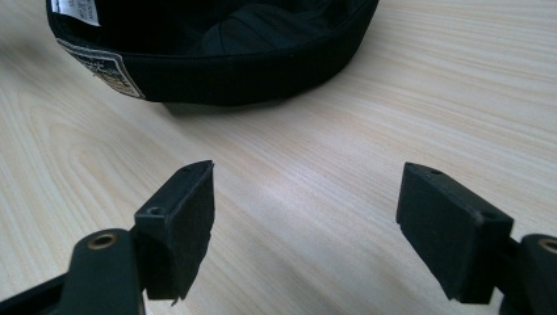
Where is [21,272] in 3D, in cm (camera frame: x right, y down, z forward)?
(-12.7, 5.7, 14.1)

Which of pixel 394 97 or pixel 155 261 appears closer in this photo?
pixel 155 261

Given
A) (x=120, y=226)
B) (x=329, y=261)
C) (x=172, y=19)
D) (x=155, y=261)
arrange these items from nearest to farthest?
1. (x=155, y=261)
2. (x=329, y=261)
3. (x=120, y=226)
4. (x=172, y=19)

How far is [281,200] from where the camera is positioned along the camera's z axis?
0.142 metres

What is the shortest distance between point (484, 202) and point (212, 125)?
0.498 feet

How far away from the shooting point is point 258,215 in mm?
138

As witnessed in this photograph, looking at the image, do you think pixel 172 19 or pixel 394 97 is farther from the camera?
pixel 172 19

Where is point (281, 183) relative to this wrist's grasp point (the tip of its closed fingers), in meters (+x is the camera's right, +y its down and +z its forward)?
(-0.007, 0.007, 0.036)

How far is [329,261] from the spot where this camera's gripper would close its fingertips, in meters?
0.040

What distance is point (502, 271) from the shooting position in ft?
0.204

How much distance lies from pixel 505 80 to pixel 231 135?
0.166m

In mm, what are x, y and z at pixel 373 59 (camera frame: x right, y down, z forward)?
(67, -68, 199)

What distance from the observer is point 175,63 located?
140 millimetres

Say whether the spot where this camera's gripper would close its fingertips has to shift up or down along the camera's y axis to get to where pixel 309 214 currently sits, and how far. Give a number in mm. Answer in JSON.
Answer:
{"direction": "down", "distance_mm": 20}

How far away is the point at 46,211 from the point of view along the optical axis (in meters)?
0.163

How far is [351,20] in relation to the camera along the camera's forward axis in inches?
6.52

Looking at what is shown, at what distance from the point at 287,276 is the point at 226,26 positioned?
0.186m

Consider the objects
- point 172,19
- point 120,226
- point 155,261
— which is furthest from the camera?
point 172,19

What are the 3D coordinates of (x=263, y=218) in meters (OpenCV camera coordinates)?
(-0.007, 0.029, 0.137)

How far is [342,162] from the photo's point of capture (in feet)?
0.492

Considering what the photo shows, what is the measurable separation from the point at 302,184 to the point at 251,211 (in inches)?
1.15

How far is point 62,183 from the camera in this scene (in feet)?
0.574

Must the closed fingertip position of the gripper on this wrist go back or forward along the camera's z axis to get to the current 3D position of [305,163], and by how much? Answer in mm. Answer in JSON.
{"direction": "forward", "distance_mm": 41}

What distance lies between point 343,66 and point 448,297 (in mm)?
158

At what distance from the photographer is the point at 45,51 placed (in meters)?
0.302

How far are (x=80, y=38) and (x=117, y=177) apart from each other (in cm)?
7.7
